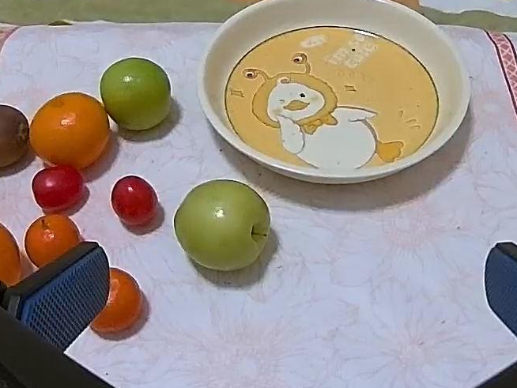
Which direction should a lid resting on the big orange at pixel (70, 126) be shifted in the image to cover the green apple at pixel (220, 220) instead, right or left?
right
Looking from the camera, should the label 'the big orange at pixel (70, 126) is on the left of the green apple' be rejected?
no
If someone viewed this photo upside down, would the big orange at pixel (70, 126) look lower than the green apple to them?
yes
